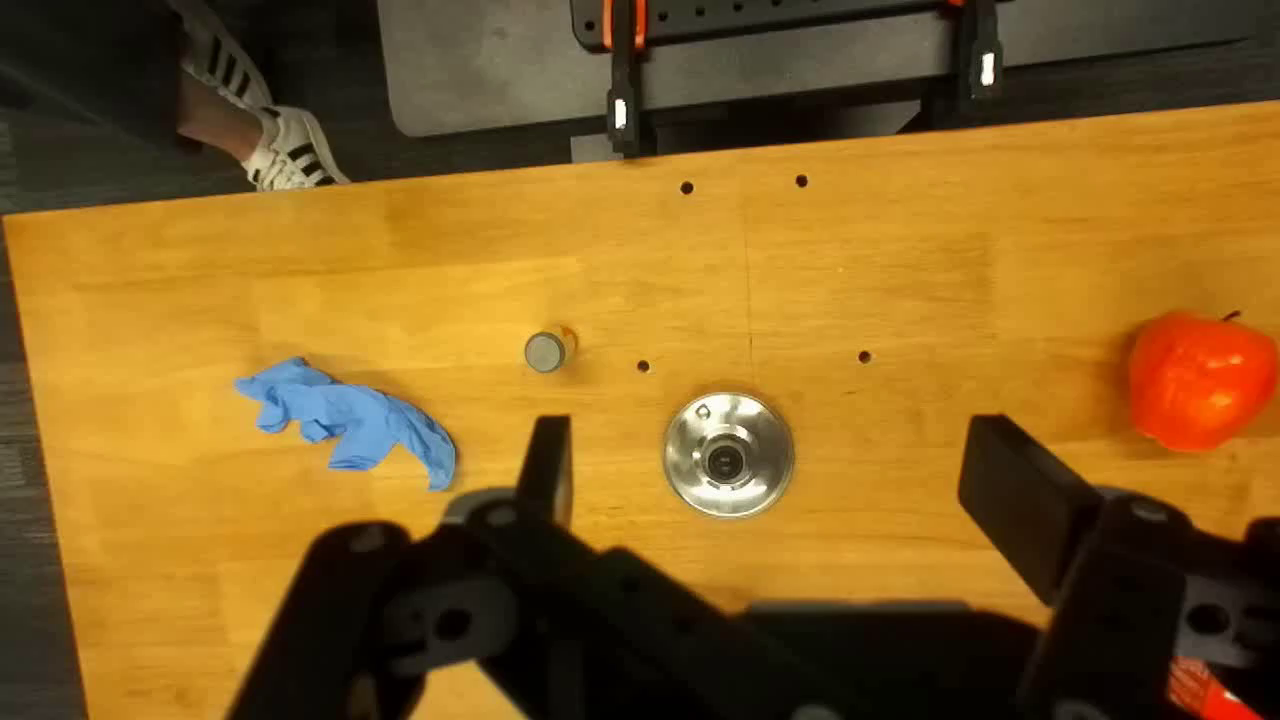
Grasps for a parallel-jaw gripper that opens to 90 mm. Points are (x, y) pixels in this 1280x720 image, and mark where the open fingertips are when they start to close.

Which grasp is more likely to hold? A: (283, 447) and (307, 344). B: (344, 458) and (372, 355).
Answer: B

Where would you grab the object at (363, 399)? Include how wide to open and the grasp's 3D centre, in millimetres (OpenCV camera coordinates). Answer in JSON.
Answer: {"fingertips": [[343, 453], [365, 368]], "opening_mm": 72, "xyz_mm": [-227, 37, 579]}

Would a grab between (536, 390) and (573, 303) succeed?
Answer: Yes

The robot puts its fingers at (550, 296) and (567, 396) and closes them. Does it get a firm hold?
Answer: Yes

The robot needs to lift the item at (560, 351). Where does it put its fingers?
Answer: [[543, 316], [569, 378]]

